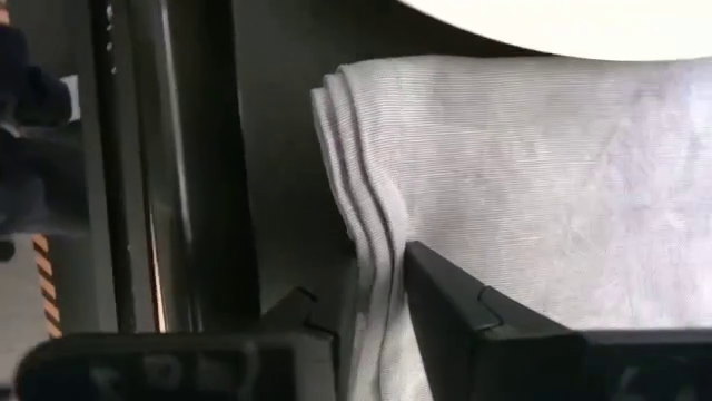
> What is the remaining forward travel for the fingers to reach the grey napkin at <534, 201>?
1.1 centimeters.
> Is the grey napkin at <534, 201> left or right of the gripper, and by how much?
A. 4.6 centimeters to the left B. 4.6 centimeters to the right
B
